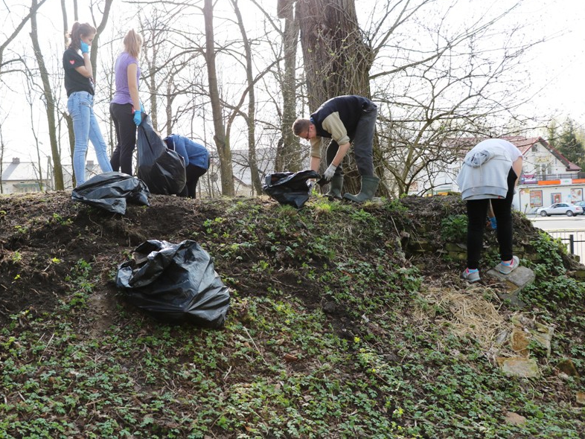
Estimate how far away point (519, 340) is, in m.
4.164
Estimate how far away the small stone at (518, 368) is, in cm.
388.7
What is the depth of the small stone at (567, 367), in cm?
406.2
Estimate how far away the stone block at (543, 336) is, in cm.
429.7
